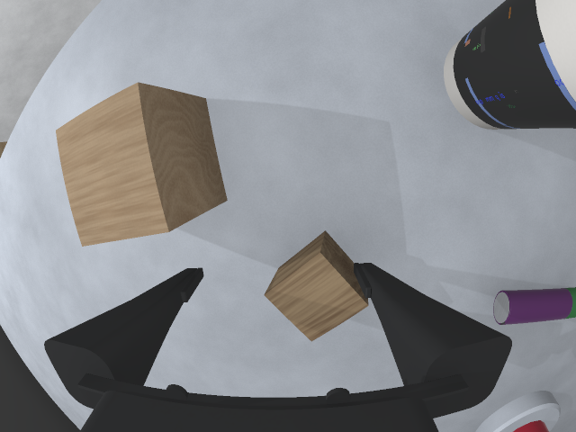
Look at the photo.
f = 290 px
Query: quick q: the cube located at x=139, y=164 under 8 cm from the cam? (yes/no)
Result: no
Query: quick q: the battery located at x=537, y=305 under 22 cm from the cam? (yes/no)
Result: yes
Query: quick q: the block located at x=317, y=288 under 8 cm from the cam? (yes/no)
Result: no
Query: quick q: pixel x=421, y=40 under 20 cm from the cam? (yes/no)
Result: yes
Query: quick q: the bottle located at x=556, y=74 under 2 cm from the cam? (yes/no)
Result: no
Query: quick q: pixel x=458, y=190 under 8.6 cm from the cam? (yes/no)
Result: no
